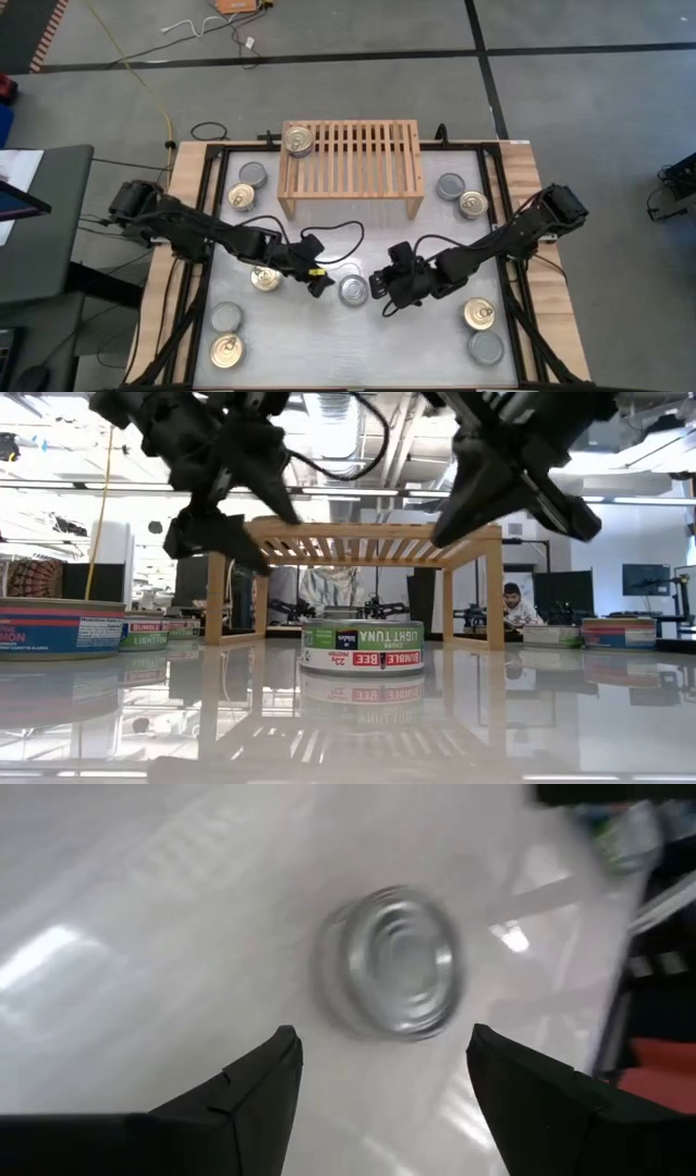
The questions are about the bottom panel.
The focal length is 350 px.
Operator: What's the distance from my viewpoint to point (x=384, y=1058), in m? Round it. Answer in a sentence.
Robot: Along the camera's viewing axis, point (x=384, y=1058) is 0.21 m out.
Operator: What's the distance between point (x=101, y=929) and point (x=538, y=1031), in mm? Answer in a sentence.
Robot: The direct distance between point (x=101, y=929) and point (x=538, y=1031) works out to 308 mm.
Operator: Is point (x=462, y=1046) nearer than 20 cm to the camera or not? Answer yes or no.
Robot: no
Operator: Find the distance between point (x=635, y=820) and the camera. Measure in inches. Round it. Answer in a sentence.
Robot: The depth of point (x=635, y=820) is 14 in.
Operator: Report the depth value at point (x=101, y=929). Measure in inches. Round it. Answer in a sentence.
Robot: Relative to the camera, point (x=101, y=929) sits at a depth of 6 in.
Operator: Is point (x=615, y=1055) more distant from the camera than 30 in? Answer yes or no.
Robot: no
